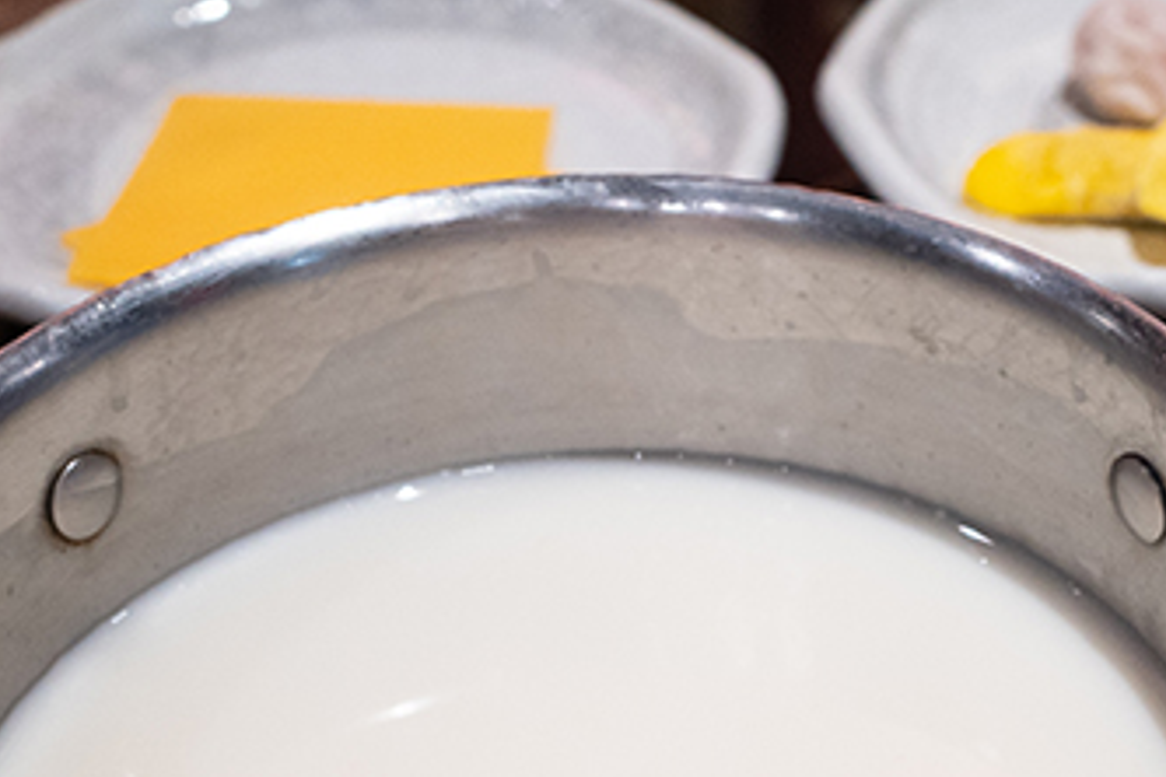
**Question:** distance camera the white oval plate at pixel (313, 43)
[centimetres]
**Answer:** The depth is 58.1 cm.

